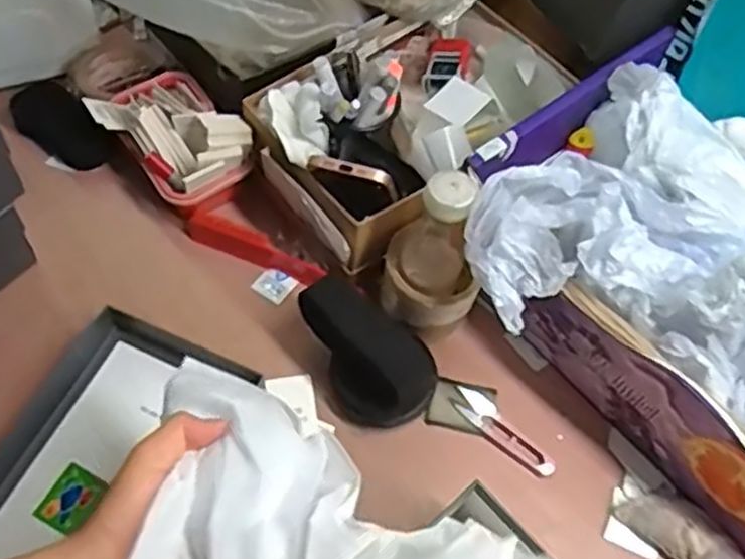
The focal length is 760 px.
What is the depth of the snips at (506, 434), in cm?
67.3
